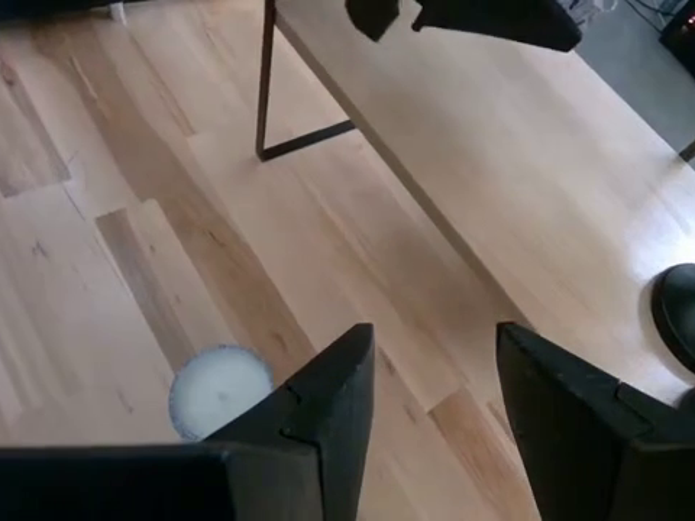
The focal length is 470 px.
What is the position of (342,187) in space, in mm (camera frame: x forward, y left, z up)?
(426, 3, 66)

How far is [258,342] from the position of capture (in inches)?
13.54

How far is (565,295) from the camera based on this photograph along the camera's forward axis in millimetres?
232

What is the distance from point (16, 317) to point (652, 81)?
2750 mm

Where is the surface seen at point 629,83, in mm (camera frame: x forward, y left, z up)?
(2168, -1389, 877)

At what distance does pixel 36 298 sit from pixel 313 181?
21.8cm

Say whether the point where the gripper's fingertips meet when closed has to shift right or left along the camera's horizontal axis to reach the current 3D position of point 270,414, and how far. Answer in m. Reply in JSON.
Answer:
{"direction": "left", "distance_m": 0.033}

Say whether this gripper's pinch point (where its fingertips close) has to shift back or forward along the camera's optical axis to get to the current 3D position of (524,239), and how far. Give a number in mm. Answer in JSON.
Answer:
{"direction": "forward", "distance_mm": 137}

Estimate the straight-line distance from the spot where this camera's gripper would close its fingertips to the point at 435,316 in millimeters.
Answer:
279

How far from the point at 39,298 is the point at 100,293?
0.035 meters

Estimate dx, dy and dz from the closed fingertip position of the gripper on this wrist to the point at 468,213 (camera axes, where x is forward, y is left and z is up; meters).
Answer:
(0.138, -0.042, 0.044)

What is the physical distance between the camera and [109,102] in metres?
0.421

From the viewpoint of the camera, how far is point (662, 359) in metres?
0.224

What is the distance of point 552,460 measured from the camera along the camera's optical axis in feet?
0.246

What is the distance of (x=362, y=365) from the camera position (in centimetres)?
8.5

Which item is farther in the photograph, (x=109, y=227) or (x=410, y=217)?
(x=410, y=217)

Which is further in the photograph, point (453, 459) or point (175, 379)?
point (453, 459)

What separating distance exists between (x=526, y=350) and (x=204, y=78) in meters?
0.448

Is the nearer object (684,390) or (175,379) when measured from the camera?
(684,390)

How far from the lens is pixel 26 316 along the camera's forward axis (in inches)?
12.84

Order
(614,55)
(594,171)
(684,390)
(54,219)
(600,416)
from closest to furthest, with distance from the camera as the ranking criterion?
(600,416), (684,390), (594,171), (54,219), (614,55)

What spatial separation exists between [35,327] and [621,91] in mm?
2506

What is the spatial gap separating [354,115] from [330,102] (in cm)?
21.6

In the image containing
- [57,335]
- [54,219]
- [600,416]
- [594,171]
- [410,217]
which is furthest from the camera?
[410,217]

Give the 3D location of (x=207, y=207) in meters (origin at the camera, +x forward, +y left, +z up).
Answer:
(0.390, 0.110, 0.042)

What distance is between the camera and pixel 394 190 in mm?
435

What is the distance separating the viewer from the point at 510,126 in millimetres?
285
